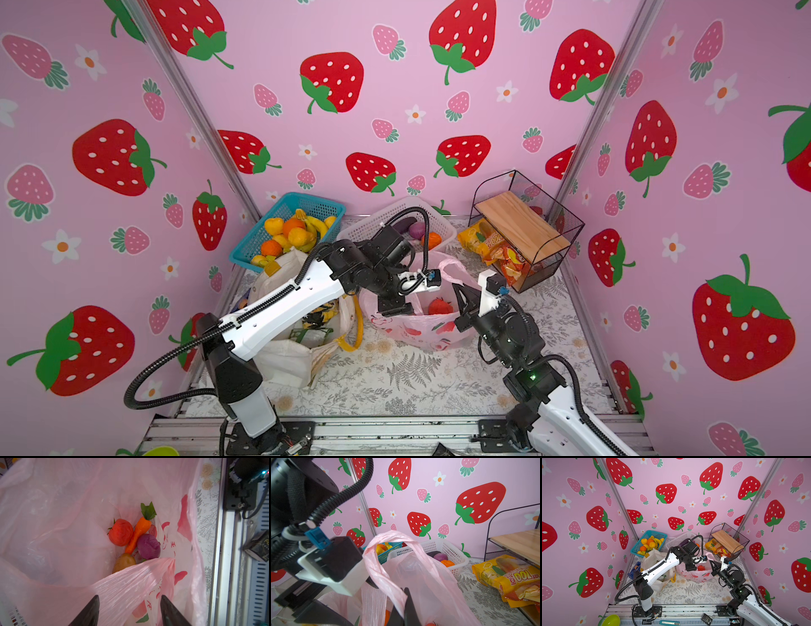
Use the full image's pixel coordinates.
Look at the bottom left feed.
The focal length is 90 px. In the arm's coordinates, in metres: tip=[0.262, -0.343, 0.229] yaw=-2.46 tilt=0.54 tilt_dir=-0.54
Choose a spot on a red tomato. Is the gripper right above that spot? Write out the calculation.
Red tomato: at (121, 534)
Going straight down, the gripper lands at: (142, 564)
Offset right in the picture: about -0.054 m
Offset up in the picture: about 0.086 m
Picture right, in the arm's axes = (cos(yaw), sin(yaw)) = (cos(-2.46), sin(-2.46)) = (-0.777, -0.630)
Picture up, in the arm's axes = (-sin(yaw), cos(yaw)) = (0.630, -0.777)
Move = offset right * picture right + offset up * picture up = -0.054 * (-0.777, -0.630) + 0.086 * (0.630, -0.777) = (0.096, -0.033) m
Target = tip + move = (0.262, -0.343) + (0.096, -0.033) = (0.358, -0.376) m
Length of the move = sqrt(0.096^2 + (-0.033)^2) = 0.102 m
Lined up (within 0.02 m)? 0.102 >= 0.02, so no
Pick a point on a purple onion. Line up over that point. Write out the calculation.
Purple onion: at (149, 546)
Going straight down, the gripper lands at: (142, 564)
Offset right in the picture: about 0.021 m
Offset up in the picture: about 0.053 m
Picture right, in the arm's axes = (cos(yaw), sin(yaw)) = (cos(-2.46), sin(-2.46)) = (-0.777, -0.630)
Picture up, in the arm's axes = (-sin(yaw), cos(yaw)) = (0.630, -0.777)
Move = offset right * picture right + offset up * picture up = 0.021 * (-0.777, -0.630) + 0.053 * (0.630, -0.777) = (0.017, -0.054) m
Target = tip + move = (0.262, -0.343) + (0.017, -0.054) = (0.279, -0.397) m
Length of the move = sqrt(0.017^2 + (-0.054)^2) = 0.057 m
Already lined up (within 0.02 m)? 0.057 >= 0.02, so no
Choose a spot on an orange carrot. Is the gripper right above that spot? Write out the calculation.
Orange carrot: at (138, 533)
Going straight down, the gripper lands at: (142, 564)
Offset right in the picture: about -0.008 m
Offset up in the picture: about 0.089 m
Picture right, in the arm's axes = (cos(yaw), sin(yaw)) = (cos(-2.46), sin(-2.46)) = (-0.777, -0.630)
Picture up, in the arm's axes = (-sin(yaw), cos(yaw)) = (0.630, -0.777)
Move = offset right * picture right + offset up * picture up = -0.008 * (-0.777, -0.630) + 0.089 * (0.630, -0.777) = (0.062, -0.064) m
Target = tip + move = (0.262, -0.343) + (0.062, -0.064) = (0.324, -0.407) m
Length of the move = sqrt(0.062^2 + (-0.064)^2) = 0.089 m
Lined up (within 0.02 m)? 0.089 >= 0.02, so no
